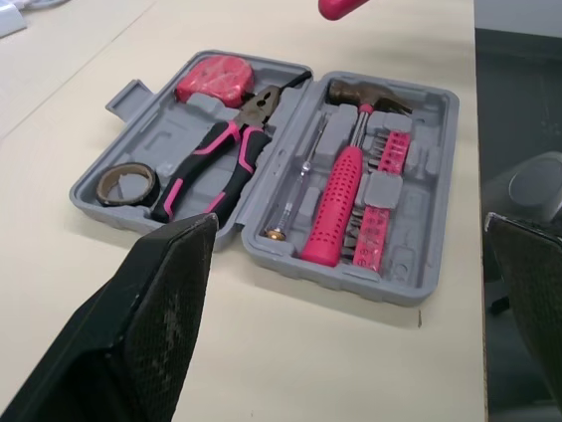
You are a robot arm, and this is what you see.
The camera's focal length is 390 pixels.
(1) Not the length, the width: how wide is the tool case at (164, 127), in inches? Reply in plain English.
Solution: For the tool case at (164, 127), the width is 5.2 in.
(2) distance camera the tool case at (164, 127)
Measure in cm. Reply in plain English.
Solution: Seen from the camera, the tool case at (164, 127) lies at a depth of 31.7 cm.
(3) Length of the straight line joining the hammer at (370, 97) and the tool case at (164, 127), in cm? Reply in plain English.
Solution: The distance separating the hammer at (370, 97) and the tool case at (164, 127) is roughly 17.1 cm.
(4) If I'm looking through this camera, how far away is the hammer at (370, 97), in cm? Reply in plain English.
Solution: From the lens, the hammer at (370, 97) is about 32.6 cm away.
